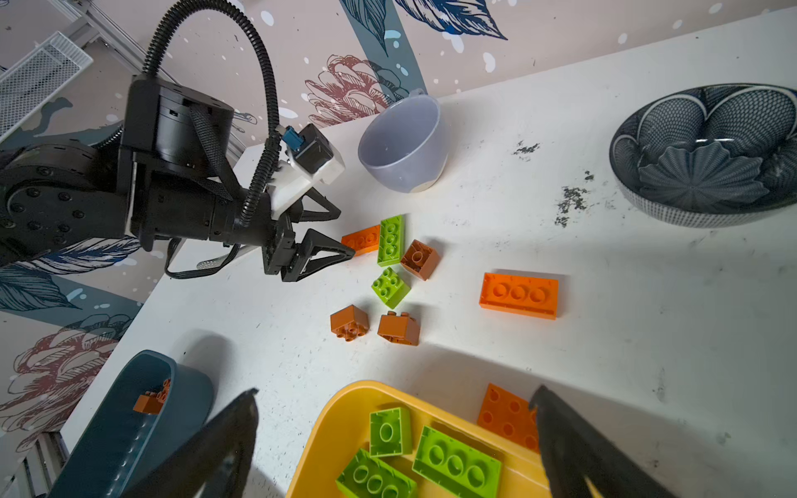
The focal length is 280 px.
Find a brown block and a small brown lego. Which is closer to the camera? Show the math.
Brown block: pixel (421, 258), depth ≈ 31.2 cm
Small brown lego: pixel (399, 329), depth ≈ 27.2 cm
Comparison: 27.2 < 31.2
Closer: small brown lego
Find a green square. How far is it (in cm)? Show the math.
Location: (391, 436)
Edges: (370, 433), (410, 430)
Apparent size = √((410 − 370)² + (433 − 430)²) = 40 px
Actual size ≈ 3.6 cm
Depth = focal length × actual size ÷ apparent size = 280 × 3.6 ÷ 40 = 25.2 cm
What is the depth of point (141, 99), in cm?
20.8
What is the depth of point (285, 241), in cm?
29.1
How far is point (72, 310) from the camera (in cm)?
59.7
